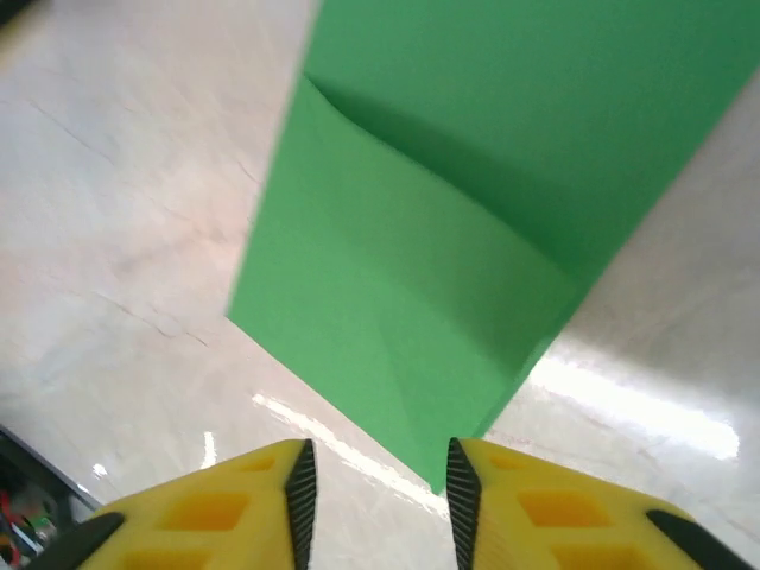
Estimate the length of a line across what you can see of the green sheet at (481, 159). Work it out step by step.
Actual size: about 9.7 cm
Endpoints: (314, 34), (611, 256)
Size in pixels = sqrt((611 - 314)^2 + (256 - 34)^2) = 371 px
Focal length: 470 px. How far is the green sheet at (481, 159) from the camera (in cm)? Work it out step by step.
Depth = focal length * actual size / size in pixels = 470 * 9.7 / 371 = 12.3 cm
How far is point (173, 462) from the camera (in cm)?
23.0
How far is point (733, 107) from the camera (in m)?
0.088
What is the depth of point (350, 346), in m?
0.152
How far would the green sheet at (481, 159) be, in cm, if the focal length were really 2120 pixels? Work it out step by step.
Depth = focal length * actual size / size in pixels = 2120 * 9.7 / 371 = 55.4 cm
